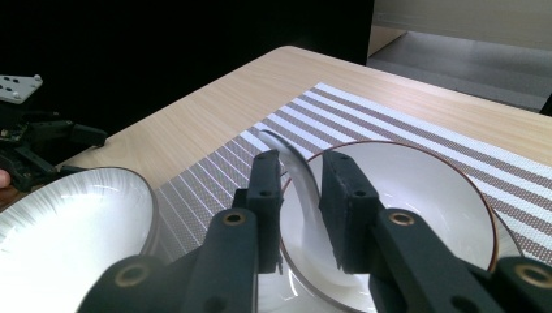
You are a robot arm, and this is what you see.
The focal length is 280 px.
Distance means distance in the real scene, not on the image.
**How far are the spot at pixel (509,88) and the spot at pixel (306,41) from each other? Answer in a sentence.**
The spot at pixel (509,88) and the spot at pixel (306,41) are 100.1 cm apart.

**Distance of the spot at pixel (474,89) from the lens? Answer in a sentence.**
The spot at pixel (474,89) sits 137.2 cm from the camera.

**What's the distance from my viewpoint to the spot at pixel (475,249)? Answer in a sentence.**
Measured from the camera, the spot at pixel (475,249) is 14.1 cm away.

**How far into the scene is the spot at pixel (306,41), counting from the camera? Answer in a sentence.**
In camera coordinates, the spot at pixel (306,41) has a depth of 150.0 cm.

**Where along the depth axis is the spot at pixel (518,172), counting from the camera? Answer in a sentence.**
Measured from the camera, the spot at pixel (518,172) is 24.4 cm away.

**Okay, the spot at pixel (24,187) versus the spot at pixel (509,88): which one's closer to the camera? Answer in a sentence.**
From the camera's viewpoint, the closer of the spot at pixel (24,187) and the spot at pixel (509,88) is the spot at pixel (24,187).

